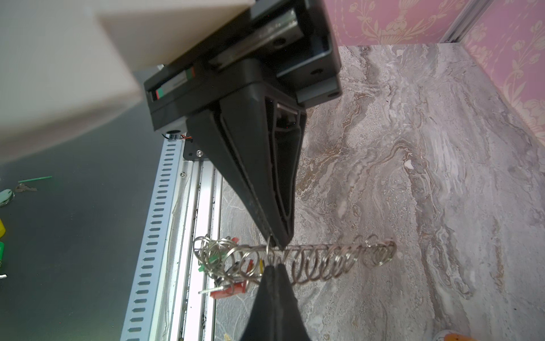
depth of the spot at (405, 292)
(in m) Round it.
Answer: The spot at (405, 292) has a depth from the camera of 0.30 m.
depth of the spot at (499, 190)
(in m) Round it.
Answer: The spot at (499, 190) has a depth from the camera of 0.38 m.
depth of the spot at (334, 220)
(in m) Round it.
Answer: The spot at (334, 220) has a depth from the camera of 0.35 m.
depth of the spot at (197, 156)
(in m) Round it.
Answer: The spot at (197, 156) has a depth from the camera of 0.39 m.
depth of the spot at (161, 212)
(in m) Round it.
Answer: The spot at (161, 212) has a depth from the camera of 0.35 m.
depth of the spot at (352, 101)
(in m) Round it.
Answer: The spot at (352, 101) has a depth from the camera of 0.48 m.
